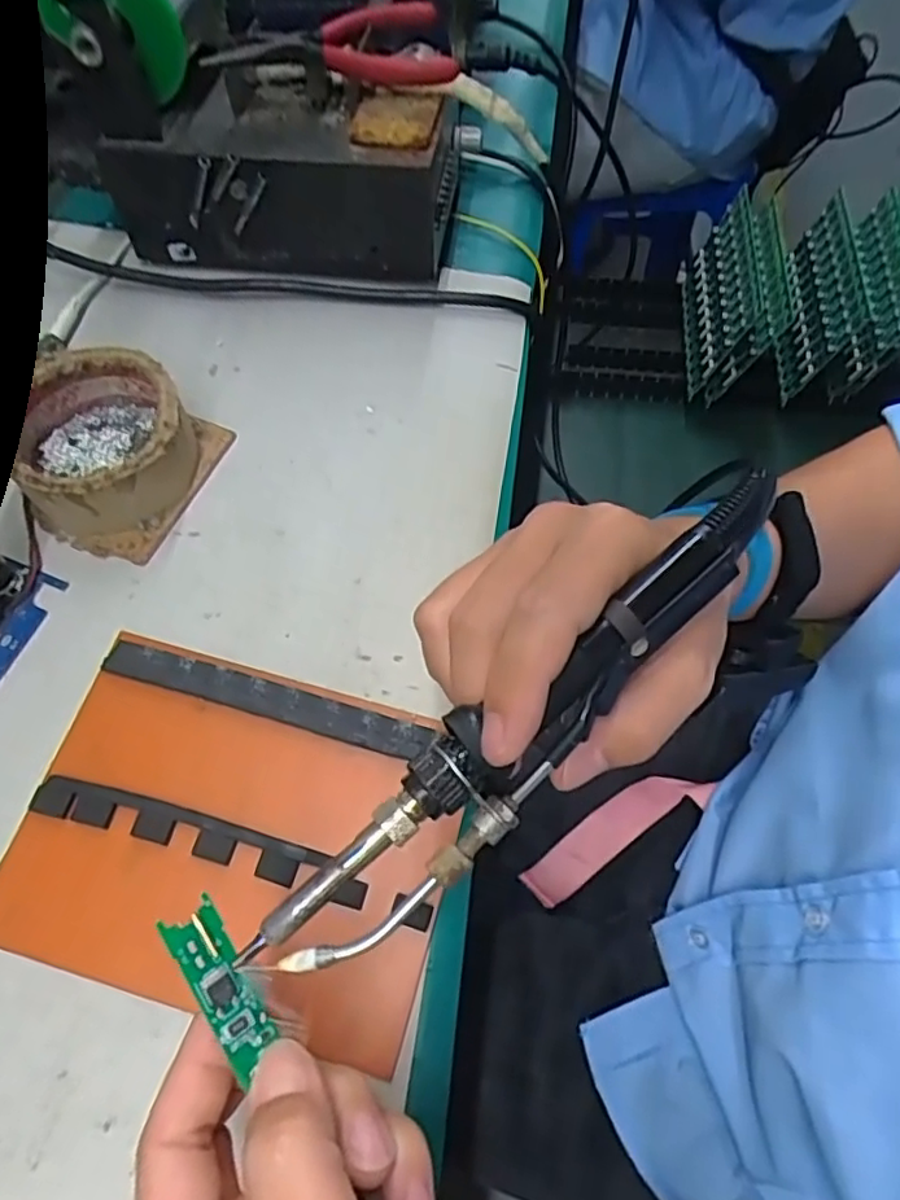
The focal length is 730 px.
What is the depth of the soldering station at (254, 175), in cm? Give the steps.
Edge pixels: (95, 157), (457, 182)
True size ≈ 20.1 cm
Size in the image = √((457 − 95)² + (182 − 157)²) = 363 px
Depth = focal length × true size ÷ size in the image = 730 × 20.1 ÷ 363 = 40.4 cm
